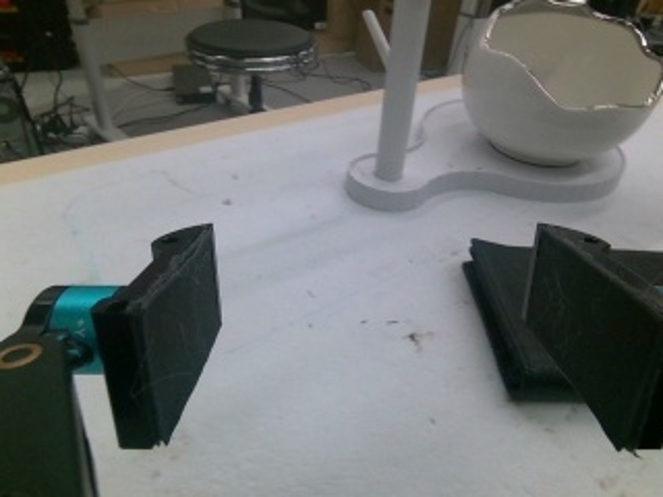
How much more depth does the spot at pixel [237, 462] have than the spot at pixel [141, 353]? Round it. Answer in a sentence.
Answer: The distance from the camera to the spot at pixel [237, 462] exceeds that to the spot at pixel [141, 353] by 10cm.
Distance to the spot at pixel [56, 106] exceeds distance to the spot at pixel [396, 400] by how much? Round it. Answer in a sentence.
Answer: The spot at pixel [56, 106] is farther from the camera than the spot at pixel [396, 400] by 160cm.
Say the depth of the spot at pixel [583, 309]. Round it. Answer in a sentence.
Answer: Relative to the camera, the spot at pixel [583, 309] sits at a depth of 9cm.
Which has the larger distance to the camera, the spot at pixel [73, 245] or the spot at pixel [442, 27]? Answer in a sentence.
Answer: Of the spot at pixel [73, 245] and the spot at pixel [442, 27], the camera is farther from the spot at pixel [442, 27].
